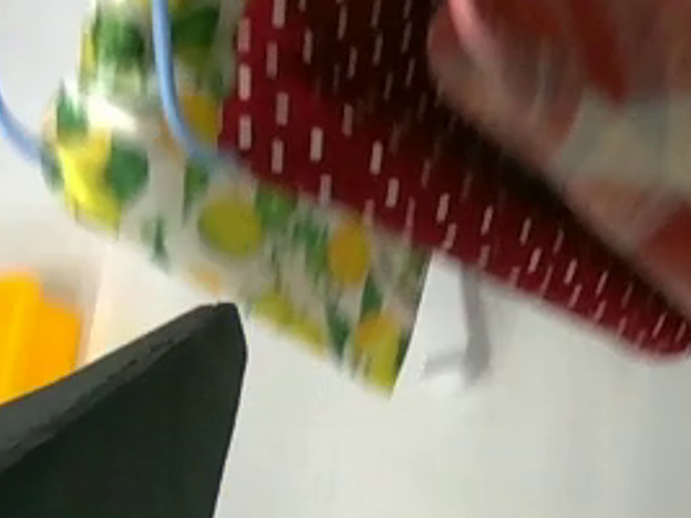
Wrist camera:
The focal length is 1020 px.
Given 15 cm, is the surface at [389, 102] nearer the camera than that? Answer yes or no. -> no
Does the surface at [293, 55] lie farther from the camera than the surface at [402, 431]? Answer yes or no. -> no
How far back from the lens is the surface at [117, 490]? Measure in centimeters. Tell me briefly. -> Around 11.7 cm.
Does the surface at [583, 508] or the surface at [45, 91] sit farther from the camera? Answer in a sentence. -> My answer is the surface at [45, 91].
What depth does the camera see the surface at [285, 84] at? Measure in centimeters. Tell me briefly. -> Approximately 26.7 cm.
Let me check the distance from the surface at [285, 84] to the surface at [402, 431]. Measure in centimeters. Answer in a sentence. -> That's roughly 38.0 cm.
